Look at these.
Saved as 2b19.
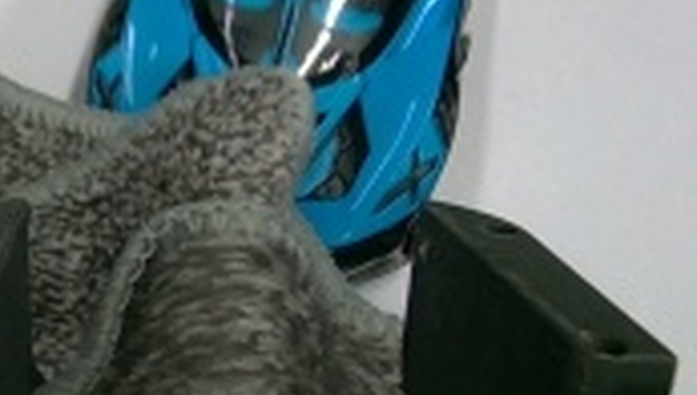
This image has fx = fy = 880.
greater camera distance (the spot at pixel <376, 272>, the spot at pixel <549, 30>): The spot at pixel <549, 30>.
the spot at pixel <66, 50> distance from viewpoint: 17.9 centimeters.
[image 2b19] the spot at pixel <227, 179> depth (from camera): 13.6 centimeters.
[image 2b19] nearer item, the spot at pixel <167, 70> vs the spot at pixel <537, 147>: The spot at pixel <167, 70>.
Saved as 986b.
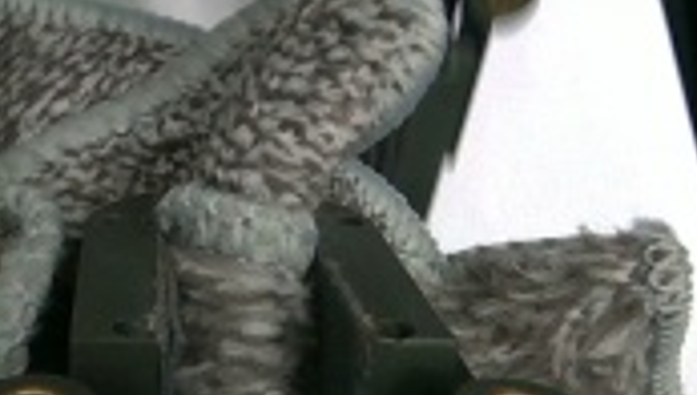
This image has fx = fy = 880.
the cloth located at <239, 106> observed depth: 8.8 centimeters.
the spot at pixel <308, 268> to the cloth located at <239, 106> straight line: 1.7 centimeters.
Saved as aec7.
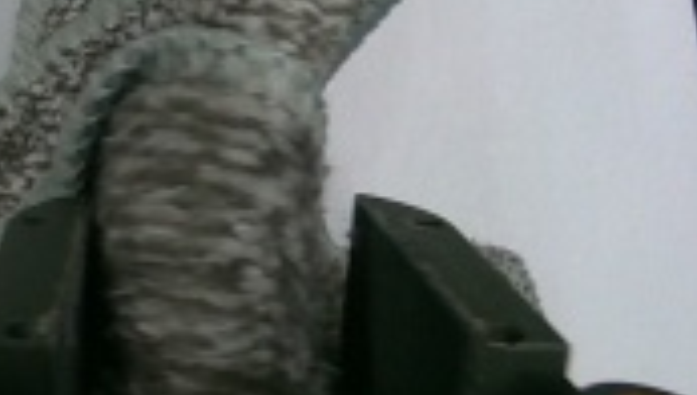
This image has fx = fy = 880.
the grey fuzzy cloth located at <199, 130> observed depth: 9.6 centimeters.
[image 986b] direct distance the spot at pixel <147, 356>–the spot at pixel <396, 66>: 3.9 centimeters.
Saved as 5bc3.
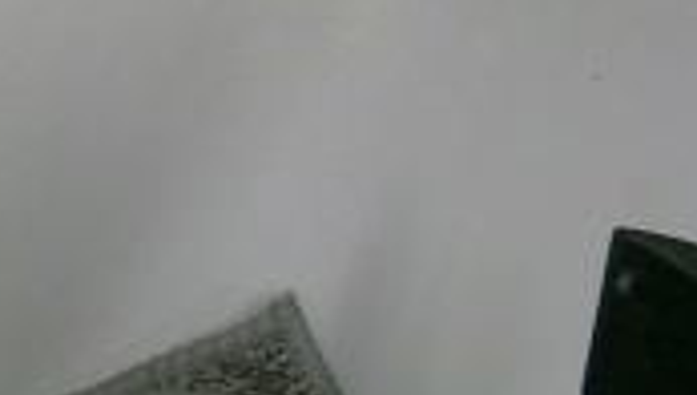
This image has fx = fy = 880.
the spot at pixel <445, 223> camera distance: 18.1 centimeters.
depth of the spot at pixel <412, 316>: 17.0 centimeters.
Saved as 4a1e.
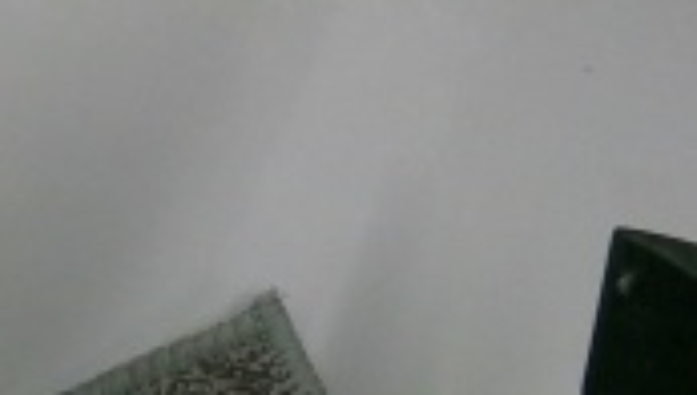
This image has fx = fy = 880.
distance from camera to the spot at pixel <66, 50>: 17.4 centimeters.
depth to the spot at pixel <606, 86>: 20.0 centimeters.
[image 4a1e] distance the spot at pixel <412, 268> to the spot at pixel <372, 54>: 4.8 centimeters.
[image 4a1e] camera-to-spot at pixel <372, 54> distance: 19.0 centimeters.
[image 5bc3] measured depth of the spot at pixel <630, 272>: 9.9 centimeters.
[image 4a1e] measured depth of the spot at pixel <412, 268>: 17.2 centimeters.
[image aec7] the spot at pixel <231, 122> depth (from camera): 9.6 centimeters.
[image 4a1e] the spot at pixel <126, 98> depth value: 17.3 centimeters.
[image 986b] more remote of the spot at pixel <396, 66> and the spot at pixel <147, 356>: The spot at pixel <396, 66>.
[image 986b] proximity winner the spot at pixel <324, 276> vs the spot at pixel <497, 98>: The spot at pixel <324, 276>.
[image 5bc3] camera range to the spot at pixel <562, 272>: 18.2 centimeters.
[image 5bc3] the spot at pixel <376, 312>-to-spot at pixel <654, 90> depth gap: 3.8 centimeters.
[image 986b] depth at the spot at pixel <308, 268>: 8.5 centimeters.
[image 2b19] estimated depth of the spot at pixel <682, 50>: 21.3 centimeters.
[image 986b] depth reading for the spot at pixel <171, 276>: 8.0 centimeters.
